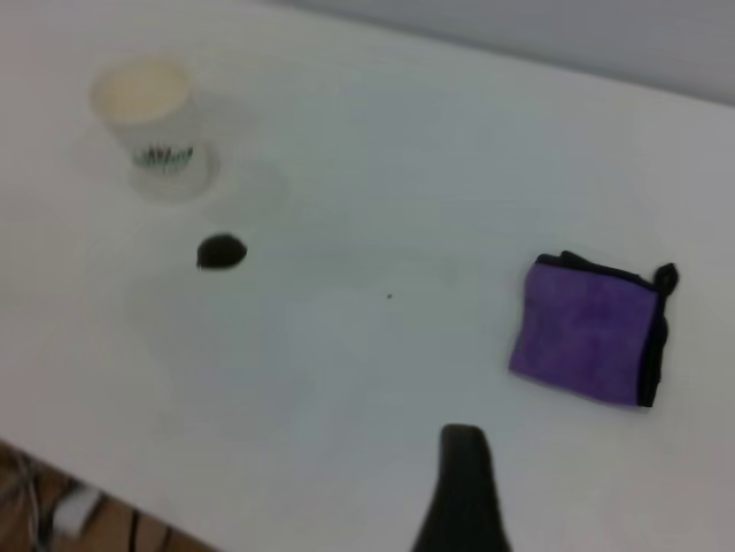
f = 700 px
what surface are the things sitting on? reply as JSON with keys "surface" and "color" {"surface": "table", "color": "white"}
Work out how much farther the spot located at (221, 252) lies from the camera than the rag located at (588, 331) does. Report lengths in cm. about 8.7 centimeters
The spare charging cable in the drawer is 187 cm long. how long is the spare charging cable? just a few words 187 cm
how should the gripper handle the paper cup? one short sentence Grip it lightly around the sides so it doesn't crush or tip.
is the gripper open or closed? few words can't tell from this view
